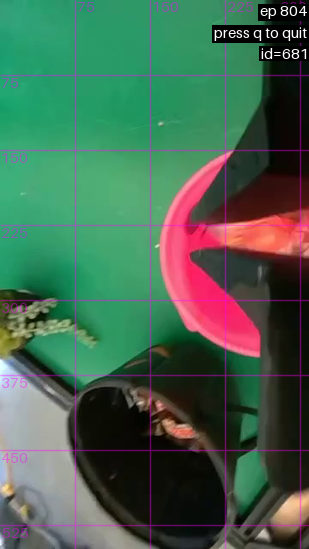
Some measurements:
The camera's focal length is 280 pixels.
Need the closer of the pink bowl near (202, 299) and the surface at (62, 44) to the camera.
The pink bowl near (202, 299)
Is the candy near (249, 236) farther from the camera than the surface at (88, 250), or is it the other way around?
The surface at (88, 250)
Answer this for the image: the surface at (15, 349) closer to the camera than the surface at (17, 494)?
Yes
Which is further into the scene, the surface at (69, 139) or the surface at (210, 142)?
The surface at (69, 139)
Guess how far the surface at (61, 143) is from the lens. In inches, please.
15.3 in
